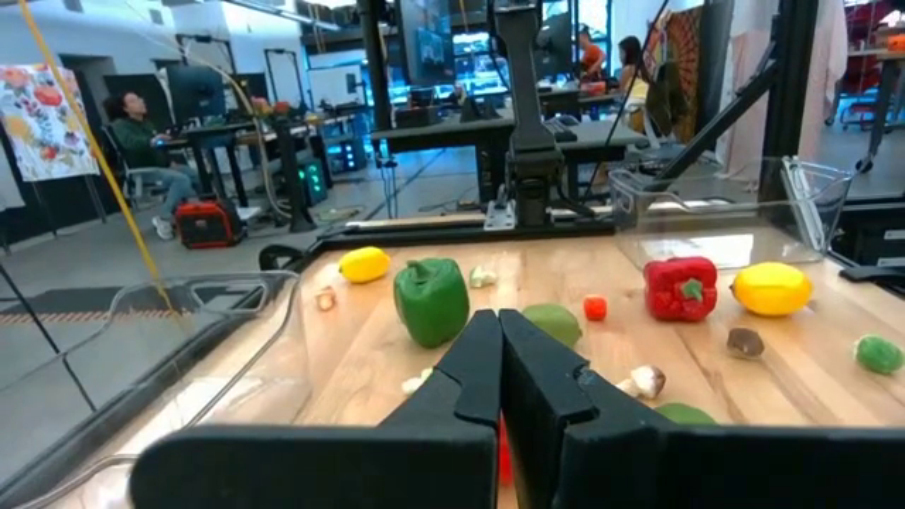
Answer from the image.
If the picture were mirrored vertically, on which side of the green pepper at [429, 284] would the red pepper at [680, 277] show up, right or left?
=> right
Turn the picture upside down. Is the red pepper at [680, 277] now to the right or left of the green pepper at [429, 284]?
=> left
